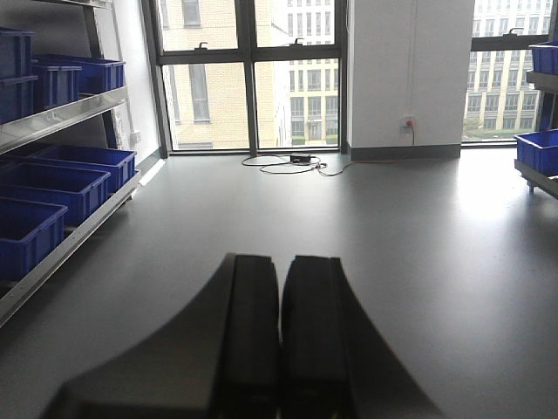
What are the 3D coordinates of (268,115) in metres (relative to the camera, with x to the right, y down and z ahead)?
(-0.020, -0.645, 3.731)

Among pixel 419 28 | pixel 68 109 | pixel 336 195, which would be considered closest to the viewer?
pixel 68 109

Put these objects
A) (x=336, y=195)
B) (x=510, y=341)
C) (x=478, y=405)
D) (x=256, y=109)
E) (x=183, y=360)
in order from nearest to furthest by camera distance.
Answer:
(x=183, y=360)
(x=478, y=405)
(x=510, y=341)
(x=336, y=195)
(x=256, y=109)

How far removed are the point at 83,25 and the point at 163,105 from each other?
1161mm

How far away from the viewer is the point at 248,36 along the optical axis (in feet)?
11.52

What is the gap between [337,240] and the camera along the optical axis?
7.076 ft

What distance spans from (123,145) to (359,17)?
1.95m

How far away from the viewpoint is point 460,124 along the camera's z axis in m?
3.43

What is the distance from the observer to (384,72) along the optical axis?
3.31m

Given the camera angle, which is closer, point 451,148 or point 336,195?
point 336,195

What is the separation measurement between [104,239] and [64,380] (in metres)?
0.98

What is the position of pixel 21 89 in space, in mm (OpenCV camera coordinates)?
(-905, -364, 1568)

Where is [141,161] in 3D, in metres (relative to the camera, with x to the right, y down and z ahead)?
(-0.969, -0.209, 3.232)

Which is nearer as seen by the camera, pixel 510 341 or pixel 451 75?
pixel 510 341

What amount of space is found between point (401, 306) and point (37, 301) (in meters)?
1.43

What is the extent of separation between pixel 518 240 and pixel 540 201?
2.004ft

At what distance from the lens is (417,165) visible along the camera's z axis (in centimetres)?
326.7

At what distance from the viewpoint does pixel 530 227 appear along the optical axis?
2.22 m

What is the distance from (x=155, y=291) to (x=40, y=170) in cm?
92.9

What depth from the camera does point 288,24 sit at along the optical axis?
11.523 ft

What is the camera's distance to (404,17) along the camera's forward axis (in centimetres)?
318.8

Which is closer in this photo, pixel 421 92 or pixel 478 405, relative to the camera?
pixel 478 405

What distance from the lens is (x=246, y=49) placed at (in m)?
3.54
